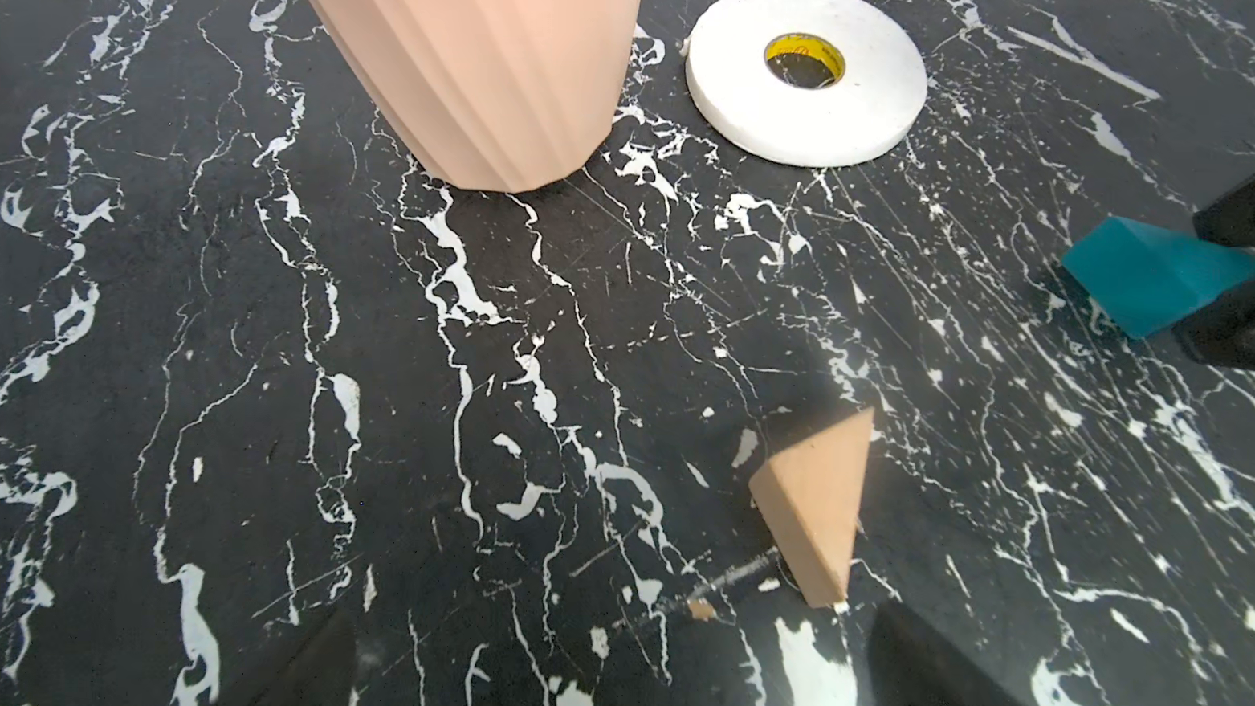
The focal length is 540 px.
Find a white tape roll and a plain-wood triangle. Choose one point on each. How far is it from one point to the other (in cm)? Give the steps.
White tape roll: at (831, 126), depth ≈ 25.4 cm
Plain-wood triangle: at (809, 481), depth ≈ 16.0 cm
Offset across the image ≈ 13.8 cm
Depth offset = 25.4 - 16.0 = 9.4 cm
Total distance = √(offset across the image² + depth offset²) = √(13.8² + 9.4²) = 16.7 cm
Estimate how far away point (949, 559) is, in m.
0.18
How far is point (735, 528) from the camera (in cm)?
18.3
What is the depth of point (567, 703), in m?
0.16
